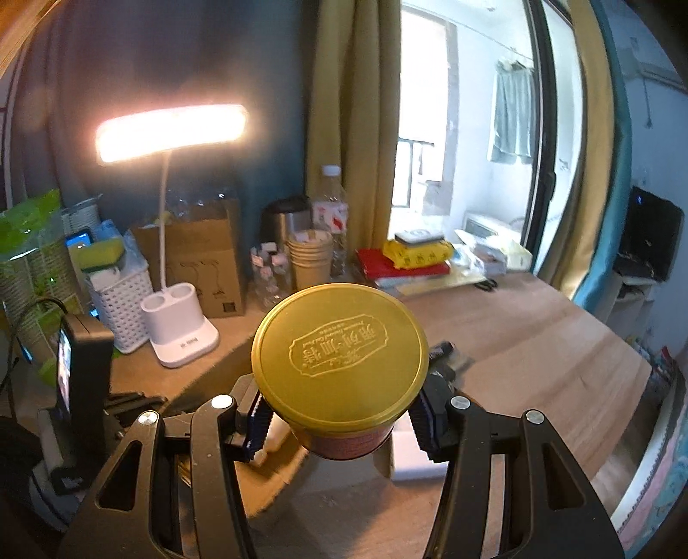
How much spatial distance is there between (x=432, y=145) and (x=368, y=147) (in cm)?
197.5

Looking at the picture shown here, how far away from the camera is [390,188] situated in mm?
516

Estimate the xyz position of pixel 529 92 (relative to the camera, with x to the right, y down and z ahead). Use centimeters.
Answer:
(124.2, -124.1, 106.5)

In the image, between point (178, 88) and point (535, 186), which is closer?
point (178, 88)

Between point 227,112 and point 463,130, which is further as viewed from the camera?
point 463,130

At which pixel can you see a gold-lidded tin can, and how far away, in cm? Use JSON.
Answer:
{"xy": [340, 361], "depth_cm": 7.7}

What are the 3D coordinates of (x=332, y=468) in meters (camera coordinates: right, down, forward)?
(-0.007, 0.175, 0.204)

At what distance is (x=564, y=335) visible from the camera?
34.2cm

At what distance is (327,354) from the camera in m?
0.079

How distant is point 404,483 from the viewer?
18.7 centimetres

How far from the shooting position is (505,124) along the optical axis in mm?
1334

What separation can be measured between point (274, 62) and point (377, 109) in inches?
8.36

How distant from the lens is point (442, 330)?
1.286 feet

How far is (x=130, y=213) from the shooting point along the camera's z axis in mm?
380

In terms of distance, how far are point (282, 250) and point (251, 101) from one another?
271 millimetres

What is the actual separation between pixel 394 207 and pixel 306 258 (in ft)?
6.734

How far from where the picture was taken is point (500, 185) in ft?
6.854

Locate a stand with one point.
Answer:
(73, 379)

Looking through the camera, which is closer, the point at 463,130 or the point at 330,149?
the point at 330,149
